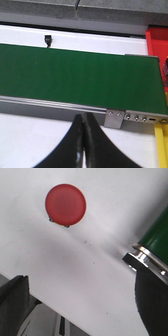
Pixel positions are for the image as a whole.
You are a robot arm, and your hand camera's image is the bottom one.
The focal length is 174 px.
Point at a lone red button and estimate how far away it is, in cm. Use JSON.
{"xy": [65, 204], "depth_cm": 16.0}
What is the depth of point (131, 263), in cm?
18.5
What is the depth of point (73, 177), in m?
0.23
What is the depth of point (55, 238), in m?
0.24
